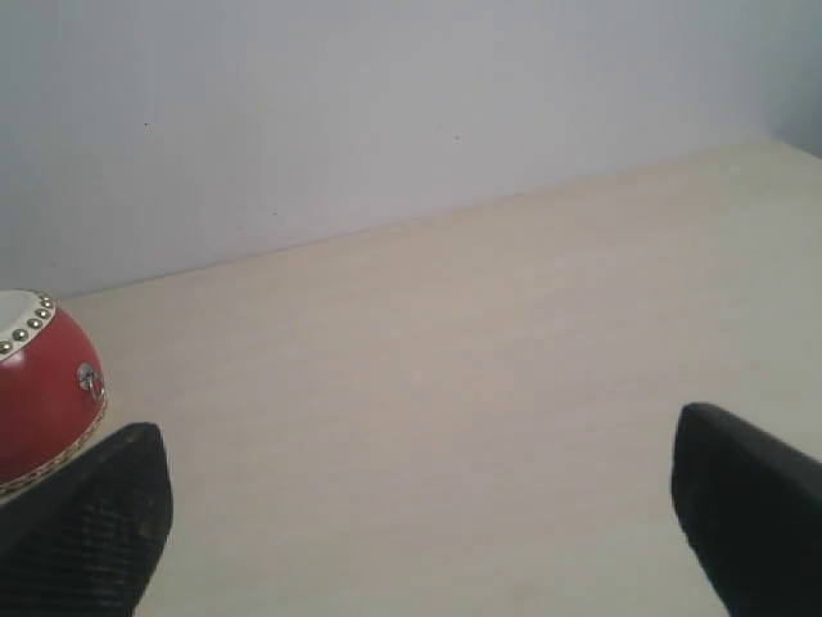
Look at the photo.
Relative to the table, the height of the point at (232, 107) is 16.0 cm.
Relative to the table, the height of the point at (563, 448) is 0.0 cm.
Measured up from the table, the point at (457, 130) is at 8.8 cm.
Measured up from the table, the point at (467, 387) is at 0.0 cm.
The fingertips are 19.6 cm off the table.
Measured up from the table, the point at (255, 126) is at 13.7 cm.
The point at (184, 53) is 21.9 cm above the table.
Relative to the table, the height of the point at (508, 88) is 12.0 cm.
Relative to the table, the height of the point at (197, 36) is 23.1 cm.
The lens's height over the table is 28.3 cm.
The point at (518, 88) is 11.8 cm above the table.
